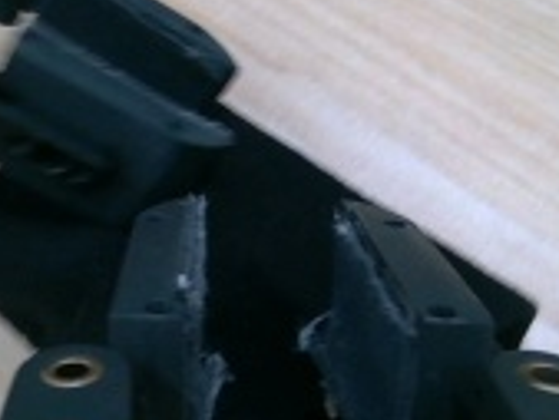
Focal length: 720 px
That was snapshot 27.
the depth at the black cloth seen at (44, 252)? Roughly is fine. about 12 centimeters
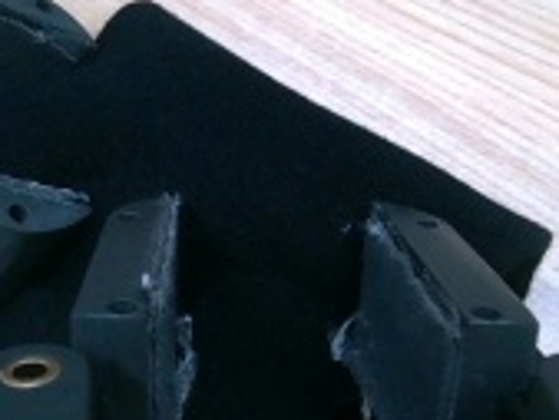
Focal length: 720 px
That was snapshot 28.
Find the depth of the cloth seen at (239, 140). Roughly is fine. about 12 centimeters
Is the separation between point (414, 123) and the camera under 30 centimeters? yes
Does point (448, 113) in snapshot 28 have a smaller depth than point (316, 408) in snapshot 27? no
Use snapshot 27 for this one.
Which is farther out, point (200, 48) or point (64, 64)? point (200, 48)
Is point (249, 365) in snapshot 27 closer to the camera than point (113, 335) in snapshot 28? no
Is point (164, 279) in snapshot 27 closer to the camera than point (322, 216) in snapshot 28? yes
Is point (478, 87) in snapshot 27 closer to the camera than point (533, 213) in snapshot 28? no
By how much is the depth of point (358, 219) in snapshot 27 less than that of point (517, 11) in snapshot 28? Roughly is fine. 7 centimeters
